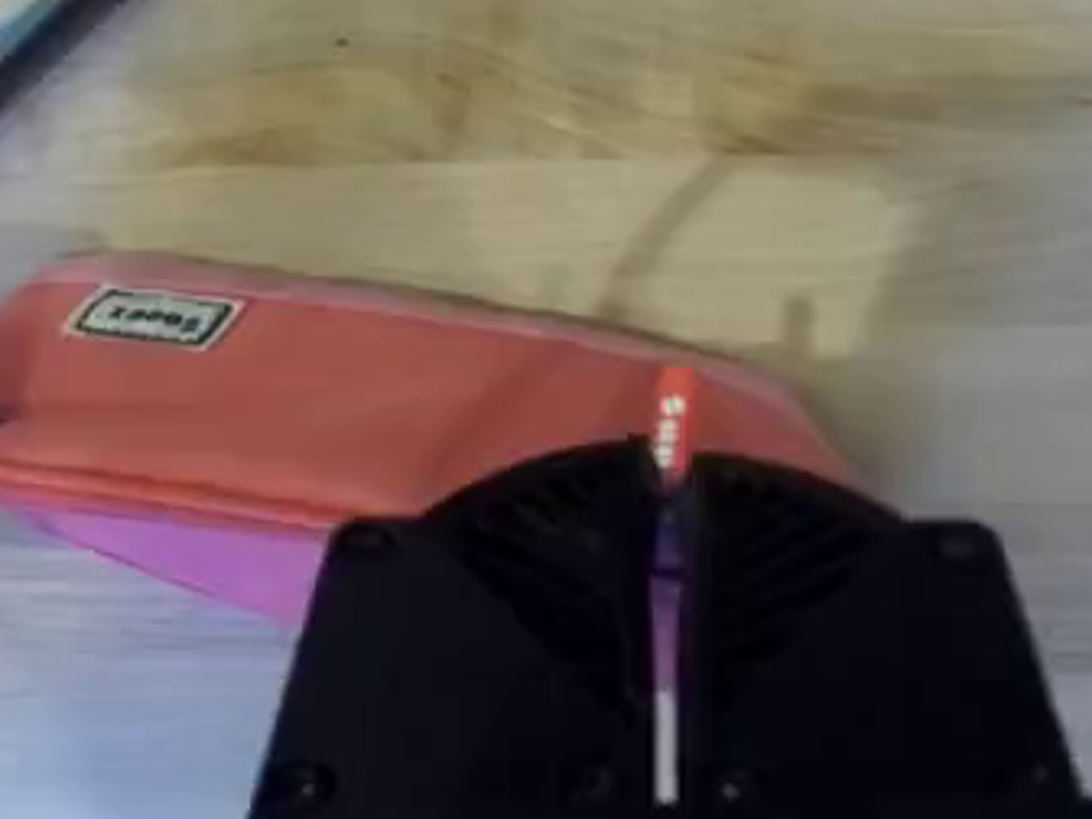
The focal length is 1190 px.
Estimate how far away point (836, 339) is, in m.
0.311
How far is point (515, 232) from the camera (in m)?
0.317
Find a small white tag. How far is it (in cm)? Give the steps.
Location: (154, 316)
Edges: (75, 308), (230, 326)
Span in the image = sqrt((230 - 75)^2 + (326 - 308)^2) = 156 px
True span ≈ 3.8 cm
Depth = focal length * true span / span in the image = 1190 * 3.8 / 156 = 29.0 cm
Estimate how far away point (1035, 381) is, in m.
0.307
